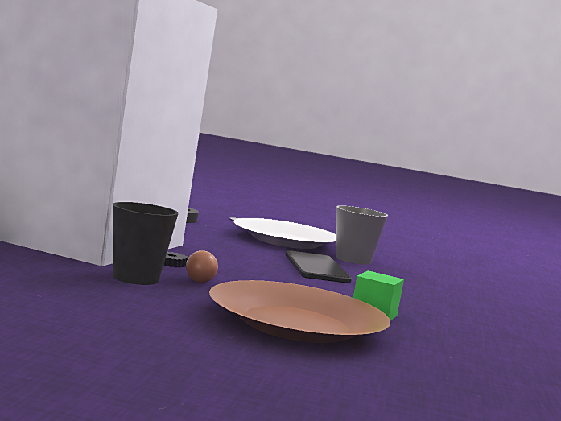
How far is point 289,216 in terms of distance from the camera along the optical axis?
1.698 metres

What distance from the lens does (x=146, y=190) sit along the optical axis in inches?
41.68

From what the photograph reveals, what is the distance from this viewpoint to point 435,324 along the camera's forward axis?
0.967 m

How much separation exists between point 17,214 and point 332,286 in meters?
0.427

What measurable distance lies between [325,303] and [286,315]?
7.0 cm

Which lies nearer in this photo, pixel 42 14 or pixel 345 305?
pixel 345 305

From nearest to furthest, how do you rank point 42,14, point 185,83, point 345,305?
point 345,305, point 42,14, point 185,83

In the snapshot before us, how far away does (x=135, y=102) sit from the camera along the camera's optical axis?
986 millimetres

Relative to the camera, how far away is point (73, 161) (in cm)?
98.9

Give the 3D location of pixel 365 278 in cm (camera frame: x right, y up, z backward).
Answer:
(10.2, -8.1, -94.4)

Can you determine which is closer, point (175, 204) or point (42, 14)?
point (42, 14)

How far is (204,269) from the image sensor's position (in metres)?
0.965

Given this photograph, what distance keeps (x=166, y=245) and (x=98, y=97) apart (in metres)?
0.203

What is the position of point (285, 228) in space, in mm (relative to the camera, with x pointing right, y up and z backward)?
(9, -33, -1457)

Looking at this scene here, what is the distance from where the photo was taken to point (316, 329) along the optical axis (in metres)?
0.844

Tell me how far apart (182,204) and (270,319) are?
14.41 inches

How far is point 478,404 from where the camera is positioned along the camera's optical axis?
0.704 meters
